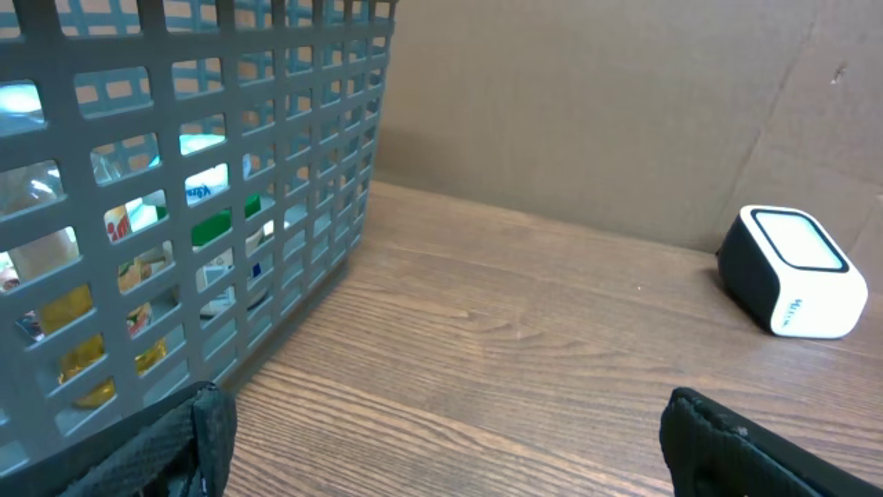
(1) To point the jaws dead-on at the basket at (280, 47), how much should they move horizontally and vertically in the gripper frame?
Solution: 8 cm left and 7 cm up.
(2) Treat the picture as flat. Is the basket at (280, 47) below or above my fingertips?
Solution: Above.
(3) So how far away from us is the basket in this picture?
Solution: 21 cm.
